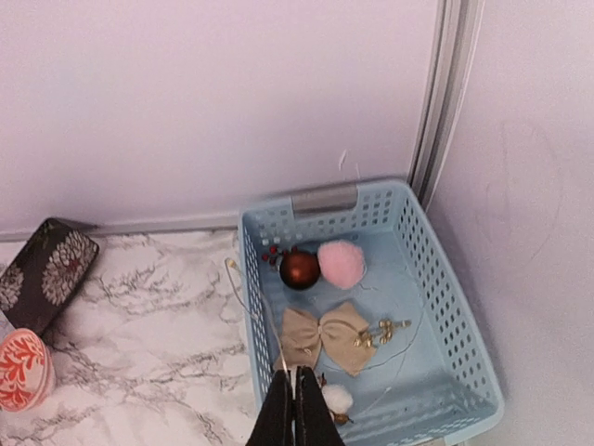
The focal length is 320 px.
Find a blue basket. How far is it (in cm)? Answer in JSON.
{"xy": [433, 390], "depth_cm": 29.1}
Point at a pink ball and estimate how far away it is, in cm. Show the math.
Position in the image: (341, 260)
Opposite edges: (337, 241), (347, 288)
Size in the image = √((347 - 337)² + (288 - 241)²) = 48 px
Physical size ≈ 5.7 cm
Distance from the camera = focal length × physical size / size in the image = 320 × 5.7 / 48 = 38.0 cm
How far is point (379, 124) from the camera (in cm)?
36.8
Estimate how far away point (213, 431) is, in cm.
28.7
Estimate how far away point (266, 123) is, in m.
0.37
